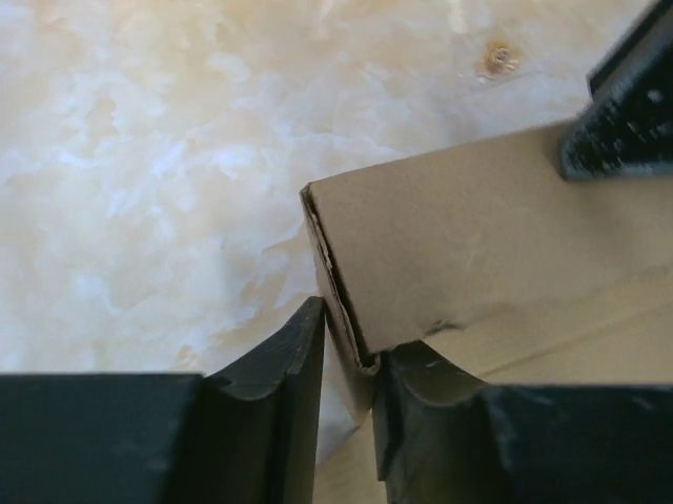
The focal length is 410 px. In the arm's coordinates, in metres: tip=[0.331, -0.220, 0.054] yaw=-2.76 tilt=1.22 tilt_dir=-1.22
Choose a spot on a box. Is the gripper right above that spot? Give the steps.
Box: pixel (531, 275)
Going straight down, the gripper lands at: (344, 305)
Error right in the picture ≈ 0.043 m
Error up in the picture ≈ -0.003 m
Picture right, in the arm's axes = (cos(yaw), sin(yaw)) = (cos(-2.76), sin(-2.76)) = (-0.928, -0.372)
Picture up, in the arm's axes = (-sin(yaw), cos(yaw)) = (0.372, -0.928)
Move = error right · picture right + error up · picture up = 0.043 · (-0.928, -0.372) + (-0.003) · (0.372, -0.928) = (-0.041, -0.013) m
New position = tip + move = (0.331, -0.220) + (-0.041, -0.013) = (0.290, -0.233) m
Distance to move = √((-0.041)² + (-0.013)²) = 0.043 m
Lined up (within 0.02 m)? 0.043 ≥ 0.02, so no
